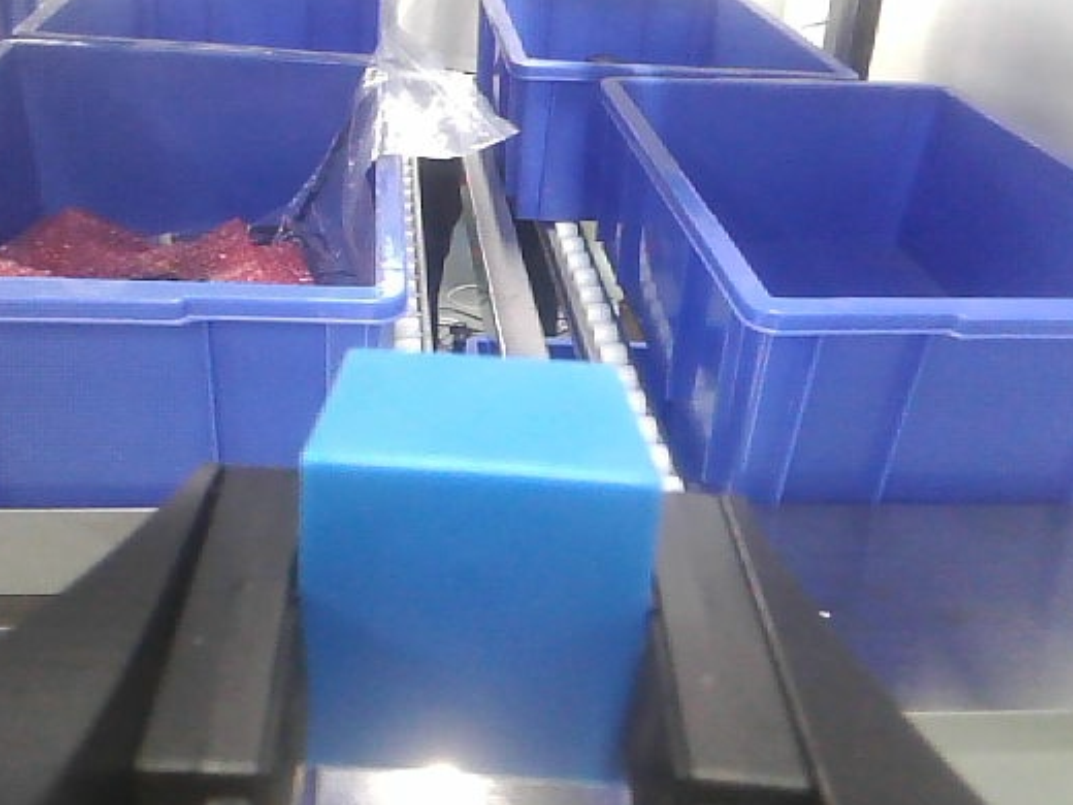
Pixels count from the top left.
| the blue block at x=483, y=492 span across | 3.2 cm. |
